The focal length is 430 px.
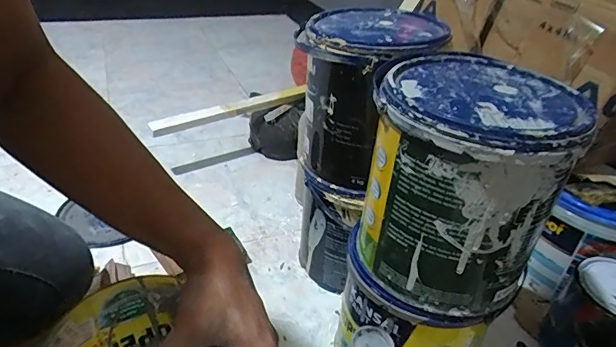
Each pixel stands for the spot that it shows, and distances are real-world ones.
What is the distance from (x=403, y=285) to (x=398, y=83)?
0.638 feet

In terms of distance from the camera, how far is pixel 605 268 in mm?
581

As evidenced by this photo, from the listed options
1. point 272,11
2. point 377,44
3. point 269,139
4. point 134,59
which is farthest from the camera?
point 272,11

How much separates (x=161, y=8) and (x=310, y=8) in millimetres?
686

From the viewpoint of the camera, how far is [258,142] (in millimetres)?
1039

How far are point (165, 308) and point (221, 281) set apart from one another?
0.069 meters

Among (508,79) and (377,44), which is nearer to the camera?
(508,79)

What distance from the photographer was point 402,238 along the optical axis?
0.400 meters

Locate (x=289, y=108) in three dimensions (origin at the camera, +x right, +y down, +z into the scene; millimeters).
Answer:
(-45, -155, 1022)

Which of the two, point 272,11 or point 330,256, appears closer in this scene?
point 330,256

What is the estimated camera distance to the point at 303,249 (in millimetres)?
734

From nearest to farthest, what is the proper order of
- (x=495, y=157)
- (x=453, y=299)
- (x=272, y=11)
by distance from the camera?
(x=495, y=157) < (x=453, y=299) < (x=272, y=11)

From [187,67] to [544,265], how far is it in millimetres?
1335

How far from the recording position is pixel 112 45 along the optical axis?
1.721 meters

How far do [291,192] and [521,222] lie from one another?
1.932 ft

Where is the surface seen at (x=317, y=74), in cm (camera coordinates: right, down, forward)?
(1.2, -12.2, 53.2)

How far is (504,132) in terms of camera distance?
0.317m

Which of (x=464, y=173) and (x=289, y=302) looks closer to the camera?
(x=464, y=173)

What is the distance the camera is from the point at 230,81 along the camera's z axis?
1.476m

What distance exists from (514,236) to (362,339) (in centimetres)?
17.5

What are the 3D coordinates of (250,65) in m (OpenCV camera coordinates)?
(-0.221, -0.416, 1.652)

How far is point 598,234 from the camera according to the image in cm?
60.1

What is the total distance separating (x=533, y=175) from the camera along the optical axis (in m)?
0.326
